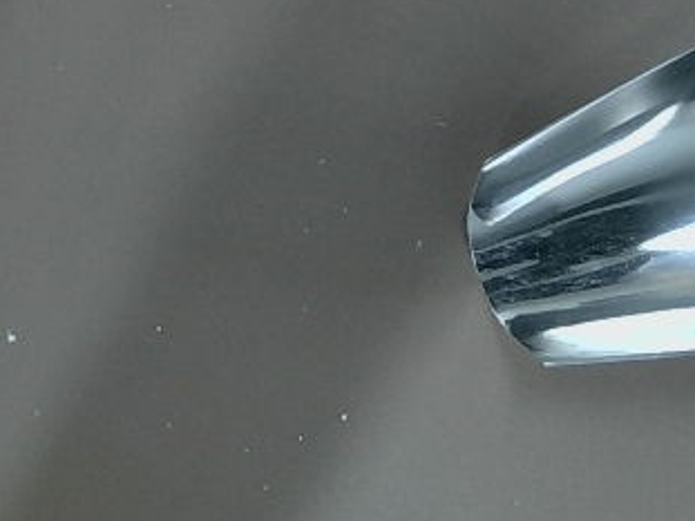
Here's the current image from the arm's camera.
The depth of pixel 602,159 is 12.8 inches.
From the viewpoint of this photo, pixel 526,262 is 13.3 inches away.
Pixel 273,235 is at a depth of 14.2 inches.
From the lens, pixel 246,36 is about 14.2 inches away.
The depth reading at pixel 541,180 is 13.0 inches.
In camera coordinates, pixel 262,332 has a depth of 14.2 inches.
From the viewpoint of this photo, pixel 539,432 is 13.8 inches away.
